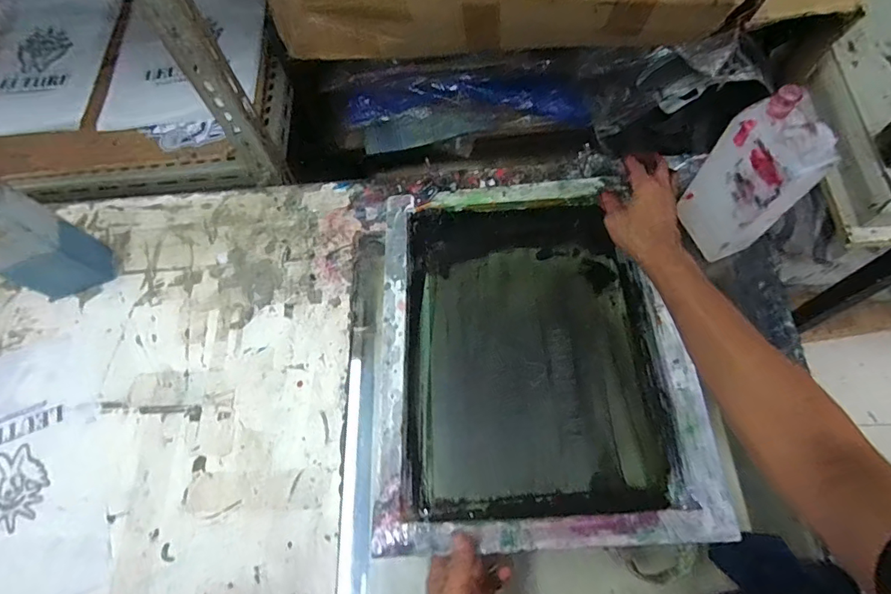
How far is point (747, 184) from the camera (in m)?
0.53
